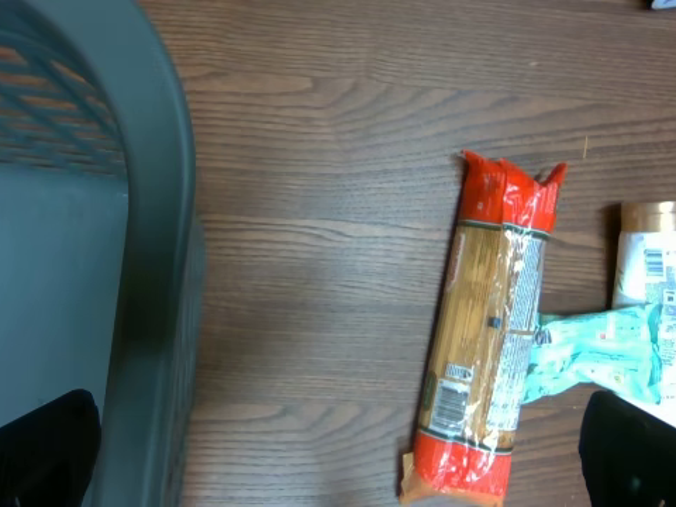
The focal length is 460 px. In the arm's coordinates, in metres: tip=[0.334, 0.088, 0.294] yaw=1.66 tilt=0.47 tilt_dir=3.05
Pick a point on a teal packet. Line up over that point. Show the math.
Teal packet: at (595, 347)
Spot straight below the gripper: (298, 295)
Gap right in the picture ≈ 0.252 m
Gap up in the picture ≈ -0.042 m
Picture right, in the arm's axes = (cos(yaw), sin(yaw)) = (cos(1.66), sin(1.66)) = (-0.089, 0.996)
Picture up, in the arm's axes = (-sin(yaw), cos(yaw)) = (-0.996, -0.089)
Move = gap right * picture right + gap up * picture up = 0.252 * (-0.089, 0.996) + (-0.042) * (-0.996, -0.089) = (0.019, 0.255) m
Target = tip + move = (0.334, 0.088) + (0.019, 0.255) = (0.353, 0.343) m
Length of the move = sqrt(0.019^2 + 0.255^2) = 0.256 m
Lined up to begin with (within 0.02 m)? 0.256 >= 0.02, so no
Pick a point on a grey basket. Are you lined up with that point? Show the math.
Grey basket: at (38, 218)
Spot straight below the gripper: (298, 295)
Gap right in the picture ≈ -0.207 m
Gap up in the picture ≈ 0.061 m
Picture right, in the arm's axes = (cos(yaw), sin(yaw)) = (cos(1.66), sin(1.66)) = (-0.089, 0.996)
Picture up, in the arm's axes = (-sin(yaw), cos(yaw)) = (-0.996, -0.089)
Move = gap right * picture right + gap up * picture up = -0.207 * (-0.089, 0.996) + 0.061 * (-0.996, -0.089) = (-0.042, -0.212) m
Target = tip + move = (0.334, 0.088) + (-0.042, -0.212) = (0.292, -0.124) m
Length of the move = sqrt((-0.042)^2 + (-0.212)^2) = 0.216 m
Lined up (within 0.02 m)? 0.216 >= 0.02, so no
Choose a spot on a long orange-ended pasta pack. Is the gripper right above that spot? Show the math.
Long orange-ended pasta pack: at (458, 462)
Spot straight below the gripper: (298, 295)
Gap right in the picture ≈ 0.132 m
Gap up in the picture ≈ -0.135 m
Picture right, in the arm's axes = (cos(yaw), sin(yaw)) = (cos(1.66), sin(1.66)) = (-0.089, 0.996)
Picture up, in the arm's axes = (-sin(yaw), cos(yaw)) = (-0.996, -0.089)
Move = gap right * picture right + gap up * picture up = 0.132 * (-0.089, 0.996) + (-0.135) * (-0.996, -0.089) = (0.123, 0.143) m
Target = tip + move = (0.334, 0.088) + (0.123, 0.143) = (0.457, 0.231) m
Length of the move = sqrt(0.123^2 + 0.143^2) = 0.189 m
Lined up (within 0.02 m)? 0.189 >= 0.02, so no
